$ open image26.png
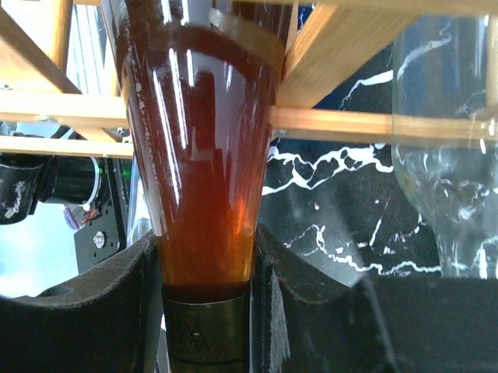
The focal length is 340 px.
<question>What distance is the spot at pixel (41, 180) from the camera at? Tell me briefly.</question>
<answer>Its depth is about 32.7 cm.</answer>
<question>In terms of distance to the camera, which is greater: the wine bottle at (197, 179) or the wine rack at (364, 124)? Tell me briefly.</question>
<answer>I think the wine rack.</answer>
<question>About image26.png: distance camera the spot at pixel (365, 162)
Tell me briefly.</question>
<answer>Its depth is about 21.6 cm.</answer>
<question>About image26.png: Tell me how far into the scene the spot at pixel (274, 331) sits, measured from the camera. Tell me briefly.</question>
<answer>7.3 cm.</answer>
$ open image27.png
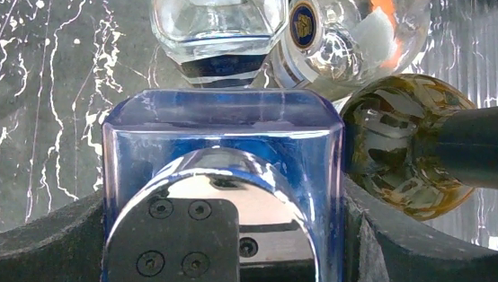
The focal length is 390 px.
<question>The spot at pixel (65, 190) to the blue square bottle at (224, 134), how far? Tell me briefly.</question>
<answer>Around 30.0 cm.</answer>
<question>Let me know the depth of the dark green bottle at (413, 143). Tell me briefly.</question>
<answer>It's about 16.2 cm away.</answer>
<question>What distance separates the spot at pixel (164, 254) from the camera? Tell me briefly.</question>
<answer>Looks like 9.4 cm.</answer>
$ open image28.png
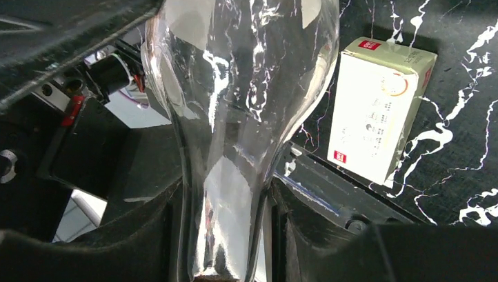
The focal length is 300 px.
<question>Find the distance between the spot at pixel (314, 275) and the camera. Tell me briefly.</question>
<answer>Depth: 5.2 cm.</answer>
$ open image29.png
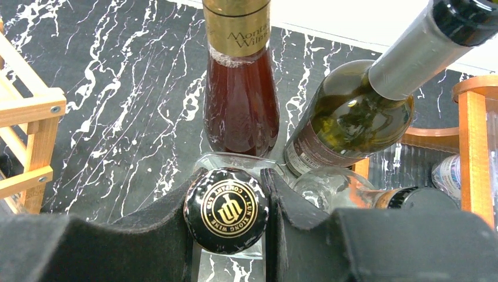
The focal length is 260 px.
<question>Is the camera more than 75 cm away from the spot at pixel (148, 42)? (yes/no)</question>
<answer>no</answer>
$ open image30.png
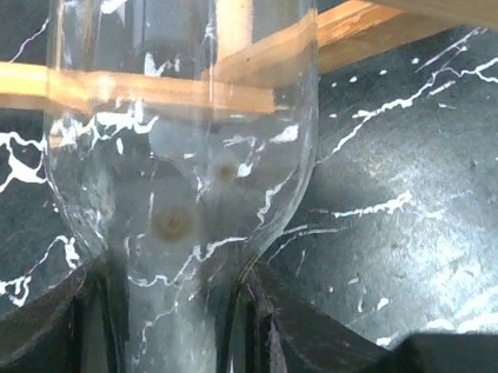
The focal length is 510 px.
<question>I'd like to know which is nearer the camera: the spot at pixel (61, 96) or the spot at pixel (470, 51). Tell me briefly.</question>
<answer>The nearer one is the spot at pixel (61, 96).</answer>
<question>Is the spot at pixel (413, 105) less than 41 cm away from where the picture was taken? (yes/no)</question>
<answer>yes</answer>
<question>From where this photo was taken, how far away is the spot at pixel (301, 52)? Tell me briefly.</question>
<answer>11.3 cm or so.</answer>
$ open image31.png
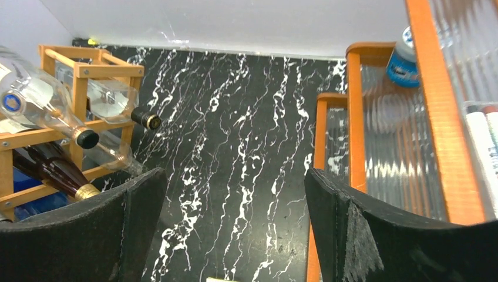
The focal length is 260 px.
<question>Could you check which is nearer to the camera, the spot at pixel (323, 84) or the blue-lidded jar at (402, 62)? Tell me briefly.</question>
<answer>The blue-lidded jar at (402, 62) sits closer.</answer>
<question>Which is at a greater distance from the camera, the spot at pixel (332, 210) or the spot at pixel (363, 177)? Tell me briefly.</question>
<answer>The spot at pixel (363, 177), I'd say.</answer>
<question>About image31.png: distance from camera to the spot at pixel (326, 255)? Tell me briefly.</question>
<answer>11.4 cm or so.</answer>
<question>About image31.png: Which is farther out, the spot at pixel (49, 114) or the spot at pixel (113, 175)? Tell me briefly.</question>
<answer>The spot at pixel (113, 175) is deeper.</answer>
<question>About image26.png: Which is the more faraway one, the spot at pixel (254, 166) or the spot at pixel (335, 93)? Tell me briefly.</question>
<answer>the spot at pixel (335, 93)</answer>
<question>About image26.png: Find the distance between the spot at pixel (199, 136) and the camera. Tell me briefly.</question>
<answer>Close to 9.1 cm.</answer>
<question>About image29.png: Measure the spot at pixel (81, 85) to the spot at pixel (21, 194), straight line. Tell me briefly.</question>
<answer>approx 18.5 cm</answer>
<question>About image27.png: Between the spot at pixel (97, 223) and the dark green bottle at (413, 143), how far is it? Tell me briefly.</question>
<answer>My estimate is 12.6 cm.</answer>
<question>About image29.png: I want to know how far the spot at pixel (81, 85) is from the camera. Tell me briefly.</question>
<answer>About 39.8 cm.</answer>
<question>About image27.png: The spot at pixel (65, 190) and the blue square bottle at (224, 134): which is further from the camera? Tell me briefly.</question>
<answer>It's the spot at pixel (65, 190).</answer>
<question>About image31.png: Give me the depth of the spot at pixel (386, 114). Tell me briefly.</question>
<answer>It's about 48.2 cm away.</answer>
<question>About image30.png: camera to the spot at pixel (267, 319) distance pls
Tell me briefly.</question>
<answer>Maybe 9.1 cm.</answer>
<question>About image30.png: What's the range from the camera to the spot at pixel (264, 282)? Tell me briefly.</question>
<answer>About 11.6 cm from the camera.</answer>
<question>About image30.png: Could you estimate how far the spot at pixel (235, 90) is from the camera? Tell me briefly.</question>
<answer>That's 10.5 cm.</answer>
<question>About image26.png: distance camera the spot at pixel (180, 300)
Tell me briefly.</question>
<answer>Depth: 10.3 cm.</answer>
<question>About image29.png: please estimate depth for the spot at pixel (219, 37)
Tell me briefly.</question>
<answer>The camera is 11.3 cm from the spot at pixel (219, 37).</answer>
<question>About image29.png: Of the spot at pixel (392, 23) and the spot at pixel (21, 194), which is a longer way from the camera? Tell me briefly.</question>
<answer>The spot at pixel (392, 23) is farther.</answer>
